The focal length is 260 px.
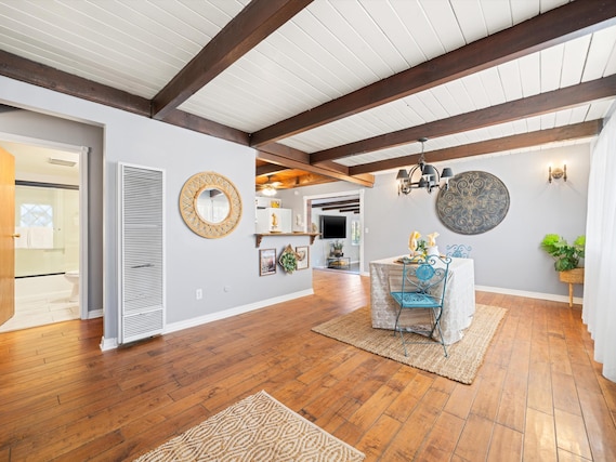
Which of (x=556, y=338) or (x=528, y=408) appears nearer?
(x=528, y=408)

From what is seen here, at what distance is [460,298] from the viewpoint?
284 centimetres

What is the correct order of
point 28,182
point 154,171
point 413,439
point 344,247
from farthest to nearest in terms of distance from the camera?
point 344,247 > point 28,182 > point 154,171 > point 413,439

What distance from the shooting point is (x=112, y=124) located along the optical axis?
2.60 metres

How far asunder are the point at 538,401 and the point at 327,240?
737cm

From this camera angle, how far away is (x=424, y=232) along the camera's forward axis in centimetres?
563

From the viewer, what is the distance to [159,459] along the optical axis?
1.34m

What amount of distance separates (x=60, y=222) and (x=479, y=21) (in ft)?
25.3

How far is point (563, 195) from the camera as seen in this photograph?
14.2 feet

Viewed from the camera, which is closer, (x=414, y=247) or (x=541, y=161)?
(x=414, y=247)

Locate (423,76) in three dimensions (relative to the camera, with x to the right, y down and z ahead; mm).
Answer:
(939, -1259, 2169)

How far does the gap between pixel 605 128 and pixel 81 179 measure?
6145 mm

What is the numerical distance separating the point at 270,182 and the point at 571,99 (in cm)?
600

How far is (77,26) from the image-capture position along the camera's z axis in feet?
5.80

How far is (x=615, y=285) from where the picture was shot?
2100 millimetres

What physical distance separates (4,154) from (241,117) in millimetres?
2816

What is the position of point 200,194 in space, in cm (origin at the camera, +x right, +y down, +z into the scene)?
(-135, -46, 329)

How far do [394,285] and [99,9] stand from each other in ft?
11.0

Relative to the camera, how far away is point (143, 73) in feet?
7.57

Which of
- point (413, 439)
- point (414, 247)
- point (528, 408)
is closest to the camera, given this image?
point (413, 439)

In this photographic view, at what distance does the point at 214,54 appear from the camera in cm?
187

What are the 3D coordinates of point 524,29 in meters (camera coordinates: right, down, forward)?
(1.40, -1.30, 1.74)

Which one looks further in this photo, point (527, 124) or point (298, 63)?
point (527, 124)
